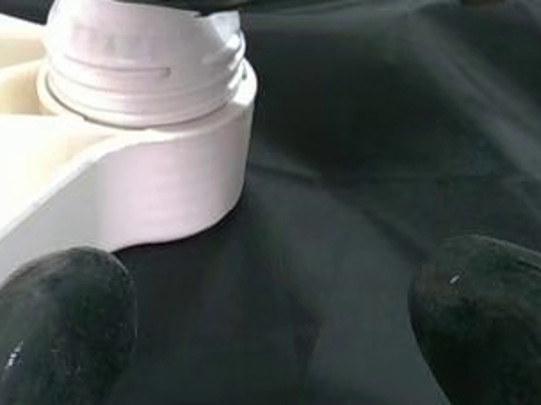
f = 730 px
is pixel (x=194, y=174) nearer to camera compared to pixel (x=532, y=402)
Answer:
Nope
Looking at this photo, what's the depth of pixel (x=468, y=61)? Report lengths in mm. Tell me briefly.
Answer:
Pixel (x=468, y=61) appears at a camera distance of 296mm.
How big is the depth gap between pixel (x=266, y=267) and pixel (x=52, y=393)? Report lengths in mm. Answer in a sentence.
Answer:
How much farther pixel (x=266, y=267) is than pixel (x=52, y=393) from the camera: 142mm.
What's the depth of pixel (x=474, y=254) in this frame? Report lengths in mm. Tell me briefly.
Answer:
Judging by eye, pixel (x=474, y=254) is 90mm from the camera.
